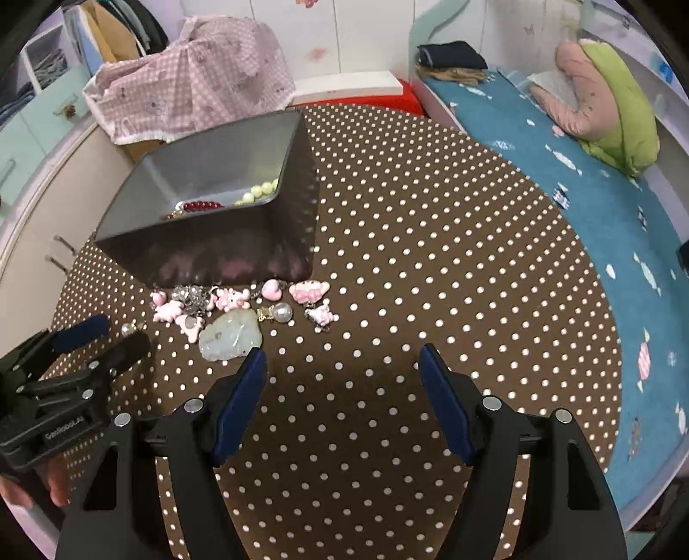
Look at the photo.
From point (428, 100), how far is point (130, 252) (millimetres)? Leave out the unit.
1326

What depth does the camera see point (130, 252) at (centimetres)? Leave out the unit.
13.1

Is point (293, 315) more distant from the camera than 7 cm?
Yes

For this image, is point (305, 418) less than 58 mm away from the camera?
No

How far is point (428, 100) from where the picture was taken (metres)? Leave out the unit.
0.980

